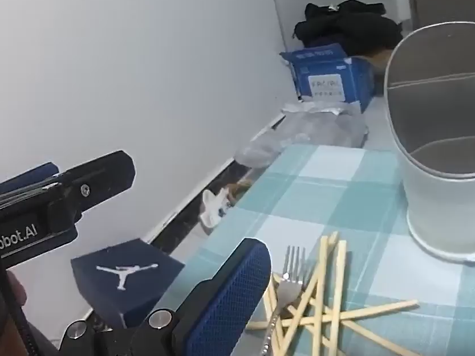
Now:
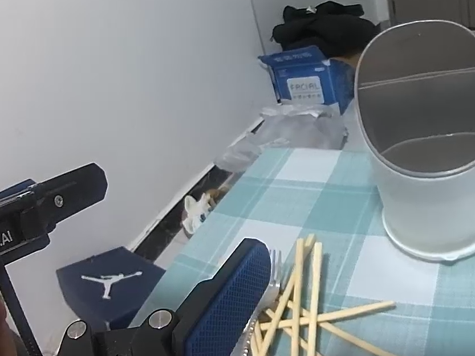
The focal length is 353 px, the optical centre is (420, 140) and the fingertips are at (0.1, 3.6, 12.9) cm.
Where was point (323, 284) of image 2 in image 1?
[346, 282]
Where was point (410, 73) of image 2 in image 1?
[441, 73]
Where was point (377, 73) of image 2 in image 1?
[407, 73]
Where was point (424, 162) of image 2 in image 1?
[453, 162]
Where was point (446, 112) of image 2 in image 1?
out of view
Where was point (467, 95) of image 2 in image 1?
out of view
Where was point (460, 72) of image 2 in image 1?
out of view
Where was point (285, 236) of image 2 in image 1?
[309, 233]
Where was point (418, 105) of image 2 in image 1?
[447, 105]
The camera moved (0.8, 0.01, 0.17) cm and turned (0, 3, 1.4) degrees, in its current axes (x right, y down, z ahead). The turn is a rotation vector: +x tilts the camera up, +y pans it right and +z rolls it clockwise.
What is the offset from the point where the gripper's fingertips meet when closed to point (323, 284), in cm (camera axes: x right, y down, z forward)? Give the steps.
In image 1: (346, 282)
Lens distortion: too large to triangulate
Depth ≈ 27.8 cm
Right of the camera ≈ -8.3 cm
Down from the camera ≈ 12.4 cm
From the fingertips = (right, down, depth) - fingertips = (-8.3, 12.4, 27.8) - (0.1, 3.6, 12.9) = (-8.4, 8.8, 14.9) cm
Is that point where the fingertips would close? no
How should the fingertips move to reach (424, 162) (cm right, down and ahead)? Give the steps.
In image 1: (453, 162)
Lens distortion: small
Without the rotation = (453, 162) rotated by (0, -3, -1.4) degrees = (435, 161)
Parallax in x = 435 - 424 = 11 px
Pixels from centre = 435 - 420 = 15 px
Depth = (focal length * move right - pixels from centre * move ahead) / parallax = (353 * 0.8 - 15 * 0.17) / 11 = (282.4 - 2.55) / 11 = 279.85 / 11 = 25.4 cm
Right of the camera = (x - centre x) * depth / focal length = (424 - 420) * 25.4 / 353 = 0.3 cm
Down from the camera = (y - centre y) * depth / focal length = (162 - 140) * 25.4 / 353 = 1.6 cm
From the fingertips = (right, down, depth) - fingertips = (0.3, 1.6, 25.4) - (0.1, 3.6, 12.9) = (0.2, -2.0, 12.5) cm
Is that point where the fingertips would close? no
